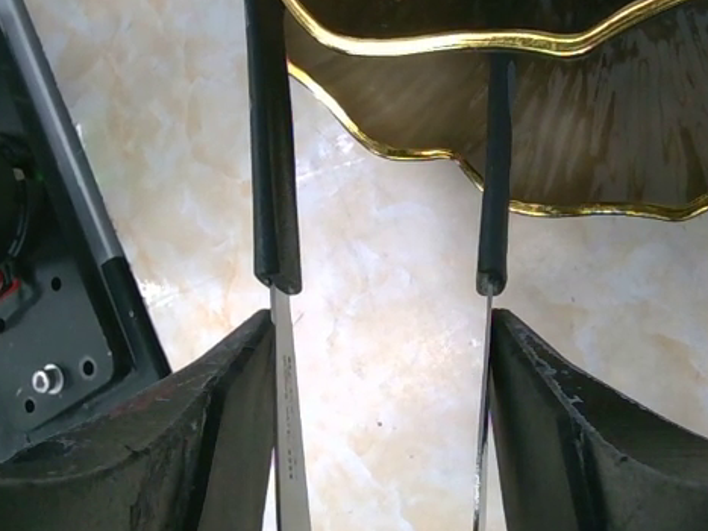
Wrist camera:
### Pixel <108, 128> is how far from the camera? Give it in inches. No need to be exact.
12 inches.

### How far off is pixel <425, 452> from pixel <53, 28>? Give it in inches. No need to be exact.
10 inches.

### Please report the distance between the lens and pixel <53, 28>. Give it in inches. No need to be exact.
12 inches.

